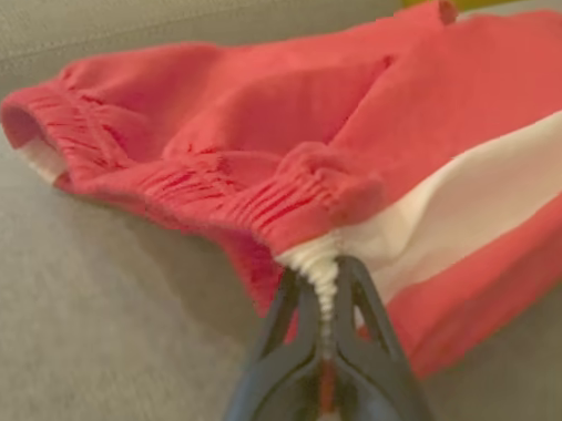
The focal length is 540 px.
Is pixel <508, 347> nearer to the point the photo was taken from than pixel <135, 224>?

Yes.

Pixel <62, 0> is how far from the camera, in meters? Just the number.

0.435

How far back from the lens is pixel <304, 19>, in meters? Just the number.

0.507

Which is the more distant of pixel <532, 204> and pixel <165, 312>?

pixel <165, 312>

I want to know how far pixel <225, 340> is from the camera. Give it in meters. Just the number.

0.167

